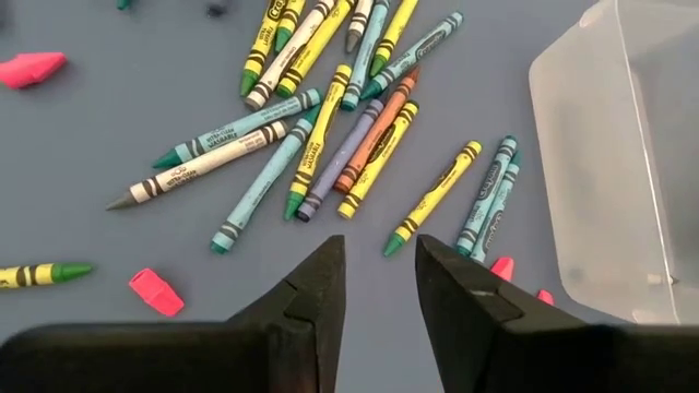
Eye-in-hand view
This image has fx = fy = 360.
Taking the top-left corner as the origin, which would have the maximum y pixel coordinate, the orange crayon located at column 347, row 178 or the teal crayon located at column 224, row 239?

the teal crayon

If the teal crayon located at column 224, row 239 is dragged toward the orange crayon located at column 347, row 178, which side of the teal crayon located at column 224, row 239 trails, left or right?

left

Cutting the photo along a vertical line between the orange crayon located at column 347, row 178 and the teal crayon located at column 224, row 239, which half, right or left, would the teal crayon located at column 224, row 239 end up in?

left

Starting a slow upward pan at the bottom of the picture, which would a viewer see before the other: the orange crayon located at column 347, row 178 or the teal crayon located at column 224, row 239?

the teal crayon

